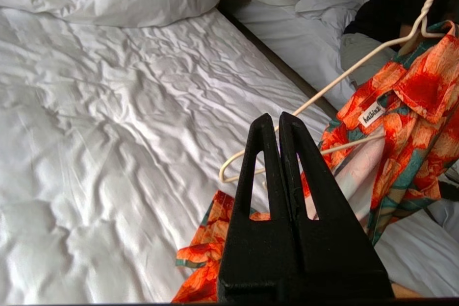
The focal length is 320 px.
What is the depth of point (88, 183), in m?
0.50
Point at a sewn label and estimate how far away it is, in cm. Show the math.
Pixel: (375, 111)
Edge pixels: (361, 124), (380, 106)
Span in pixels = sqrt((380 - 361)^2 + (124 - 106)^2) = 26 px
Real span ≈ 2.7 cm
Depth = focal length * real span / span in pixels = 320 * 2.7 / 26 = 33.2 cm
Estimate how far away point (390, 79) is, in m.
0.34
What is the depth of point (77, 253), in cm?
41.7
